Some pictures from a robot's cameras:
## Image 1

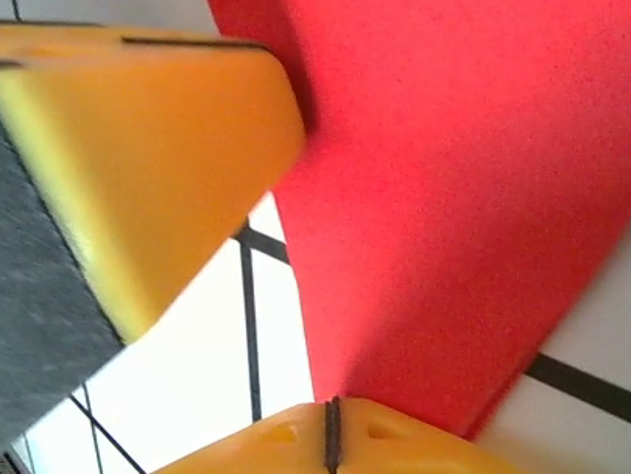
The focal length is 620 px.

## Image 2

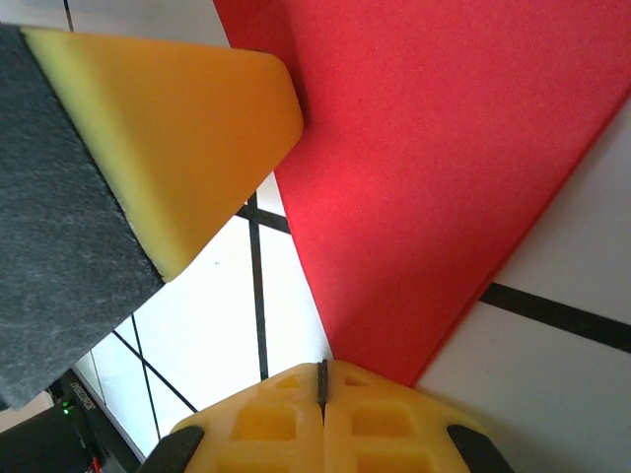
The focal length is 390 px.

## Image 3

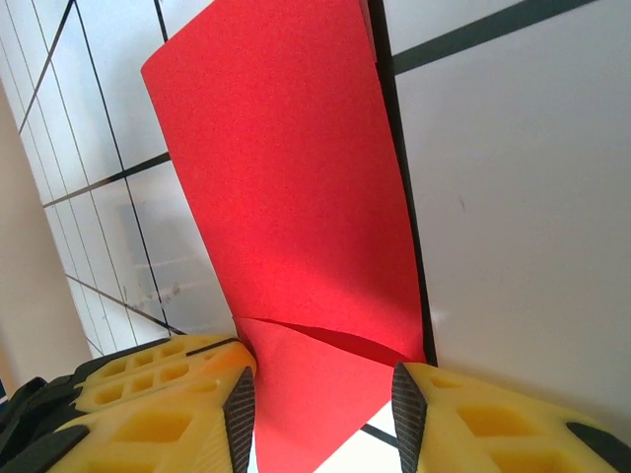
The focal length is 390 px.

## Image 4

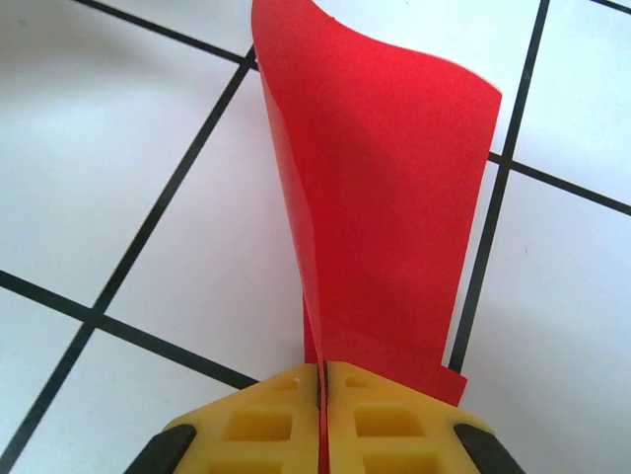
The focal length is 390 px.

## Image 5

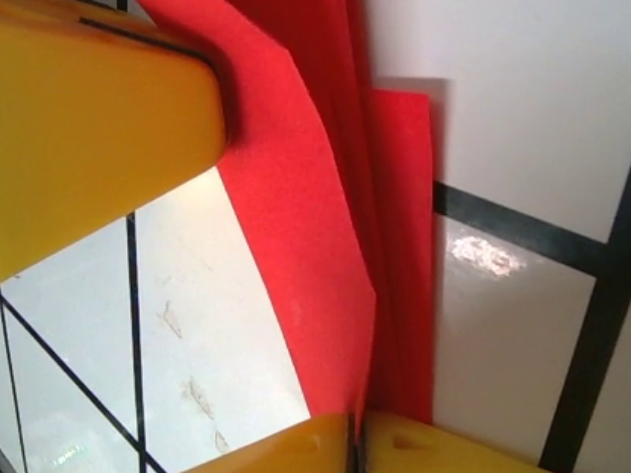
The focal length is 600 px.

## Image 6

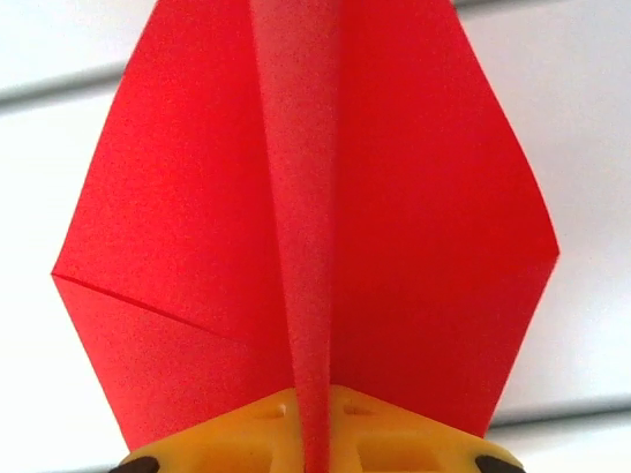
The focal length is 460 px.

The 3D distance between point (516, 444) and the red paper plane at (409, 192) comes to 6.6 cm.
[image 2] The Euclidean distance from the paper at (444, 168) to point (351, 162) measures 1.8 cm.
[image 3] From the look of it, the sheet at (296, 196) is 11.5 cm from the camera.
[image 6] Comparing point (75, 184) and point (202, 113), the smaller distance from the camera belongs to point (202, 113).
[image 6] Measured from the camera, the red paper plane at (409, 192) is 9.5 cm away.
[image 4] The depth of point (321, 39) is 14.6 cm.
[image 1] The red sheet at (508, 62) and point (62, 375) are 6.4 cm apart.
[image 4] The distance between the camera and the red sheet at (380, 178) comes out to 12.8 cm.
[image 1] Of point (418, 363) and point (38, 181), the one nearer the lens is point (38, 181).
